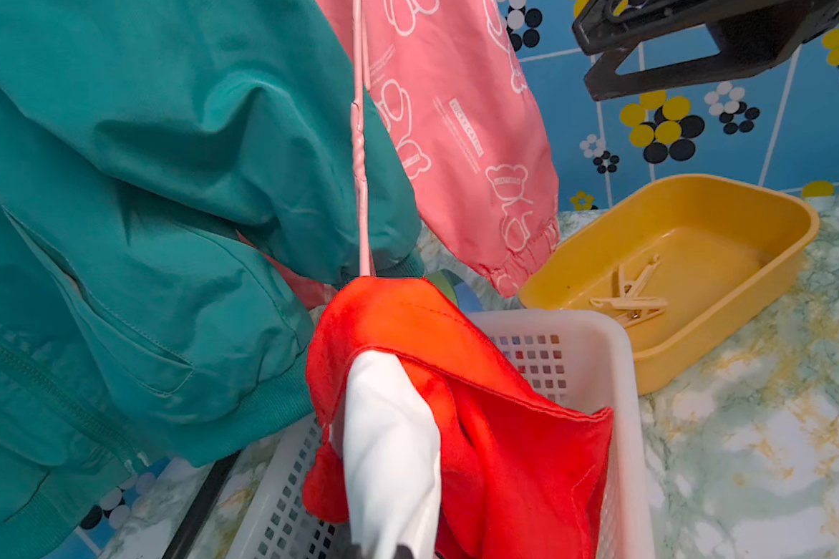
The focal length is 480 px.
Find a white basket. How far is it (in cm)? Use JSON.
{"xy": [566, 348], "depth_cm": 38.1}
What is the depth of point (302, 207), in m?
0.28
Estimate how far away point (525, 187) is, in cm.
33.8
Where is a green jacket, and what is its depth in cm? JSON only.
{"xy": [69, 112], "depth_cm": 20.8}
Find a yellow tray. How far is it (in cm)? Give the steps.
Position in the image: (728, 234)
Opposite edges: (625, 200), (729, 335)
Span in pixels = sqrt((729 - 625)**2 + (335 - 200)**2) = 170 px
Actual span ~ 17.7 cm
Depth = focal length * actual span / span in pixels = 480 * 17.7 / 170 = 50.0 cm
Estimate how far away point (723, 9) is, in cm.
18.1
